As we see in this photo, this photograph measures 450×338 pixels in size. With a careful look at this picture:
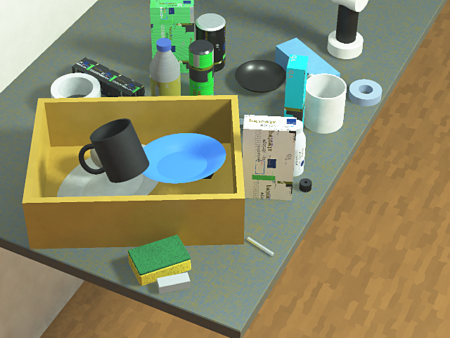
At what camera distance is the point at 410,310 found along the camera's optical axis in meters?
2.944

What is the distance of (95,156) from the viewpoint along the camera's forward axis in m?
2.059

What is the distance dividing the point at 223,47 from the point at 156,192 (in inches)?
16.88

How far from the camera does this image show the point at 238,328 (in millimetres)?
1829

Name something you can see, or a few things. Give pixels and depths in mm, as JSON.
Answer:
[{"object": "can", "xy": [201, 68], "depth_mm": 2224}, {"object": "box", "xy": [173, 27], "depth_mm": 2284}]

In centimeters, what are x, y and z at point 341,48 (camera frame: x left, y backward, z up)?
(-26.4, -238.7, 27.4)

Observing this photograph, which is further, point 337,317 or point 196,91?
point 337,317

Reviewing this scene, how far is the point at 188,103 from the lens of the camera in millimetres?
2110

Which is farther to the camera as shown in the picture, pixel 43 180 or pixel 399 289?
pixel 399 289

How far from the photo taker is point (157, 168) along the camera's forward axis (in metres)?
2.012

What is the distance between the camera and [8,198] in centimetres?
206.6

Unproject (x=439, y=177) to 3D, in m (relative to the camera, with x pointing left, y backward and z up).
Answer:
(-0.685, -3.350, -0.026)

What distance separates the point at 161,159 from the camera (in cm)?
203.7

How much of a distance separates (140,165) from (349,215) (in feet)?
4.584

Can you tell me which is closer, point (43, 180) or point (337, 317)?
point (43, 180)

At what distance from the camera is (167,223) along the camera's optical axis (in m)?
1.933

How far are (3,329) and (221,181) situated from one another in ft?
2.870

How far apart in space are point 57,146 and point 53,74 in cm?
25.3
